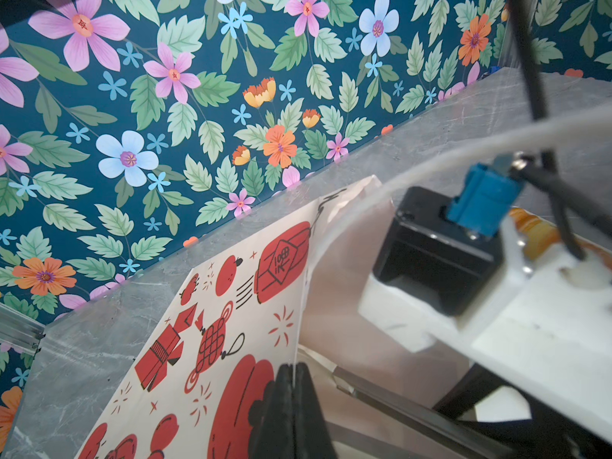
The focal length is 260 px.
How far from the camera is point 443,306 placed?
8.4 cm

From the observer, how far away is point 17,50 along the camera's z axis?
30.6 centimetres

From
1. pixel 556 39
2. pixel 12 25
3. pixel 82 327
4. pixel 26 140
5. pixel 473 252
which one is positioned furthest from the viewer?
pixel 556 39

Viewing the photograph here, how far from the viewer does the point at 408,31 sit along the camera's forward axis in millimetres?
515

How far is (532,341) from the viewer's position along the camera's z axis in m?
0.085

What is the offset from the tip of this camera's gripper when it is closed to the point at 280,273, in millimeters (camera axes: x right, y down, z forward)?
(-11, -28, 54)

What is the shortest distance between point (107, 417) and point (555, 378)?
274 mm

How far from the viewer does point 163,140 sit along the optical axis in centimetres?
42.7

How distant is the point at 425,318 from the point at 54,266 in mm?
616

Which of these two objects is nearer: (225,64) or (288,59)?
(225,64)

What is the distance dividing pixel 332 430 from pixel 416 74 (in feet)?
2.082

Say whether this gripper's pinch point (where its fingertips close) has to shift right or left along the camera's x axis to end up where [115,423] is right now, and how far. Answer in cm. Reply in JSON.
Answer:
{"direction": "left", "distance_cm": 13.5}

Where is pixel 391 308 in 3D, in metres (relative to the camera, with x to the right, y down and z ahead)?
(0.030, 0.026, 0.091)

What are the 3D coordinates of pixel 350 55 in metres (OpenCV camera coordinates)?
(0.081, -0.305, 0.490)

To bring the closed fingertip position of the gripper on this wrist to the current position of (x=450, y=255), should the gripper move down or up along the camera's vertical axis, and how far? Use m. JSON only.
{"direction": "up", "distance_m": 0.045}

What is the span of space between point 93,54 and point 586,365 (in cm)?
52.3

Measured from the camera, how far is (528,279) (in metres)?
0.076

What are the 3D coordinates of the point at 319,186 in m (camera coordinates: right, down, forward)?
(0.024, -0.081, 0.518)

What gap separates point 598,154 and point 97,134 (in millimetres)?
741

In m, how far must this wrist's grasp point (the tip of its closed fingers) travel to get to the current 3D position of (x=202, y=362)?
0.084

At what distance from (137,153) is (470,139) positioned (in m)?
0.589

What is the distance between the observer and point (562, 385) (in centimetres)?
7.9

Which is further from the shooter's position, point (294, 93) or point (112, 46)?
point (294, 93)

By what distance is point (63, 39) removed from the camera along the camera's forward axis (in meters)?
0.320

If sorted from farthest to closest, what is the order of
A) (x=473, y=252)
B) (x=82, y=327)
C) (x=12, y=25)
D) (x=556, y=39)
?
(x=556, y=39) → (x=82, y=327) → (x=12, y=25) → (x=473, y=252)

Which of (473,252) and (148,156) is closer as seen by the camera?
(473,252)

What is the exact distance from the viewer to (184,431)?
4.84 inches
